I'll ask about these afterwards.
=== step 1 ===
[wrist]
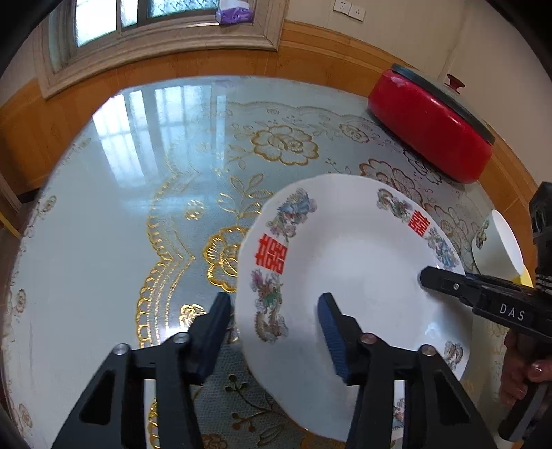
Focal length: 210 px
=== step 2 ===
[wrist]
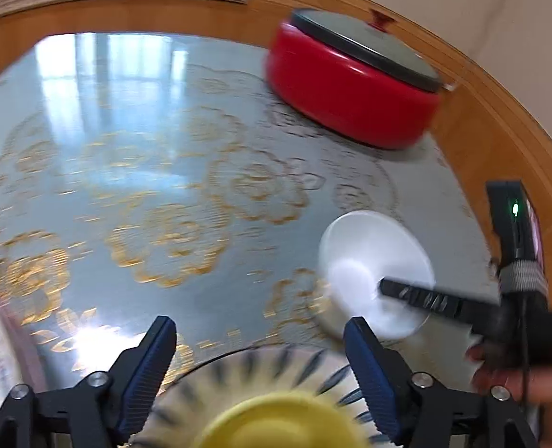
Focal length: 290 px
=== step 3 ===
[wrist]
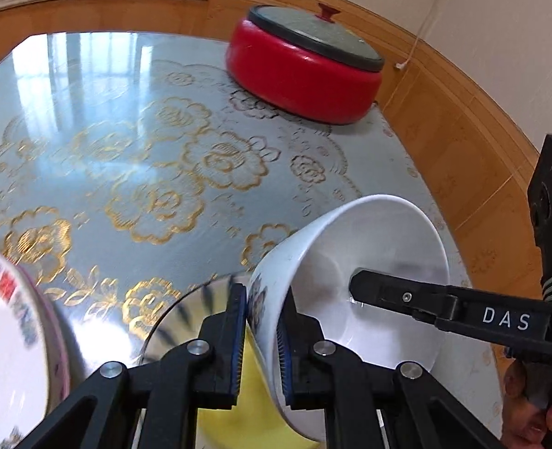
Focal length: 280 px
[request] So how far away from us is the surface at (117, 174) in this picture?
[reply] About 29.2 cm.
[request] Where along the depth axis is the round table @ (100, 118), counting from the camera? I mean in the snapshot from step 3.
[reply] About 33.2 cm.
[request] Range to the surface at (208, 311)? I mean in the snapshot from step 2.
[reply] About 22.5 cm.
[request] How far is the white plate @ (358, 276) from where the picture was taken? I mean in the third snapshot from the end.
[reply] About 15.1 cm.
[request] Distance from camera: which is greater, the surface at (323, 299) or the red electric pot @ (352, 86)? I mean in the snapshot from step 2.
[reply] The red electric pot @ (352, 86).
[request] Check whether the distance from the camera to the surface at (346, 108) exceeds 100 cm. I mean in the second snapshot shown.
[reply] No.
